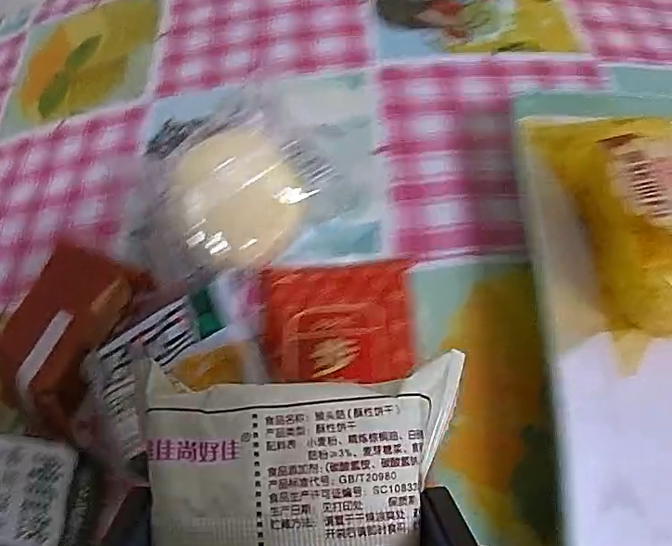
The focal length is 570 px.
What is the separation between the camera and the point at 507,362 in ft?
0.652

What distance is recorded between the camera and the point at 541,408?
0.616 feet

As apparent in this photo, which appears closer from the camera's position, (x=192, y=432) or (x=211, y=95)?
(x=192, y=432)

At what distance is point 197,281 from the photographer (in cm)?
22.0

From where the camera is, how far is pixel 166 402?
0.350 ft

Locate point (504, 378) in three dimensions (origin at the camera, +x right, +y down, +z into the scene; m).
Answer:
(0.061, 0.036, 0.196)

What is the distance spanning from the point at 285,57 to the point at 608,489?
0.263 m

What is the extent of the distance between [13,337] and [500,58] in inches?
10.73

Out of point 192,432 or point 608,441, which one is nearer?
point 192,432

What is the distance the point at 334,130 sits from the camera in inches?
10.66

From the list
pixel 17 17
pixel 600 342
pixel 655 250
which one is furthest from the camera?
pixel 17 17

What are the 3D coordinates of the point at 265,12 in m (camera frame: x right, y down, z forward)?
(-0.040, -0.163, 0.326)

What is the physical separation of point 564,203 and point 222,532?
189mm

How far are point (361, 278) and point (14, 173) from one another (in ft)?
0.746

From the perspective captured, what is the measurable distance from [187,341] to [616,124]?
0.576 feet

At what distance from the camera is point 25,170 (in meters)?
0.298

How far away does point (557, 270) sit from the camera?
0.211 m

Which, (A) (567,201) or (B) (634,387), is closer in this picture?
(B) (634,387)

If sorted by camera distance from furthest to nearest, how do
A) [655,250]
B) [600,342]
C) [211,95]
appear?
1. [211,95]
2. [600,342]
3. [655,250]

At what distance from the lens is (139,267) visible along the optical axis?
0.223m

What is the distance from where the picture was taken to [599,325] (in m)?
0.197

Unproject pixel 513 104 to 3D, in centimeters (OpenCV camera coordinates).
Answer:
(7.4, -7.1, 22.3)

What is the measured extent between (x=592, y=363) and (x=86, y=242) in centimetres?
22.9
